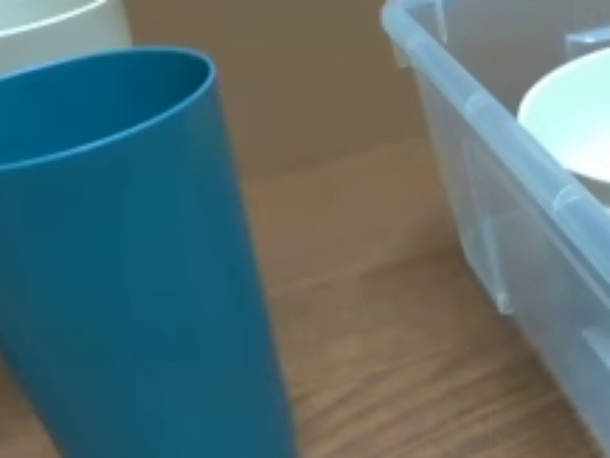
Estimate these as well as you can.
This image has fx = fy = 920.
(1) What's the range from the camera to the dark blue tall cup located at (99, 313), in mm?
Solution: 275 millimeters
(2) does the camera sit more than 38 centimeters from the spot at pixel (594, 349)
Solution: No
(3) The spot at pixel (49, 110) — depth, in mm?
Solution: 326 millimeters
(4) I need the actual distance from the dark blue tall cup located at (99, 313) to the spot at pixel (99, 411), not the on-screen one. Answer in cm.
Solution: 4 centimeters
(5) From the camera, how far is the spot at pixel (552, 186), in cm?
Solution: 25 centimeters
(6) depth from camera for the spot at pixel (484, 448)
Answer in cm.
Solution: 35 centimeters
